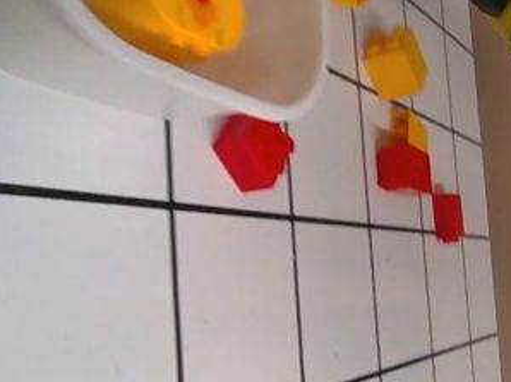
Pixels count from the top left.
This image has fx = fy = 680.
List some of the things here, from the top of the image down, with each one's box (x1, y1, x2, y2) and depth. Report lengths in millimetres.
1. yellow toy block: [364, 27, 429, 101]; 483 mm
2. yellow toy block: [391, 108, 429, 152]; 512 mm
3. red toy block: [213, 115, 295, 192]; 325 mm
4. red toy block: [376, 139, 432, 194]; 486 mm
5. red toy block: [432, 192, 465, 243]; 582 mm

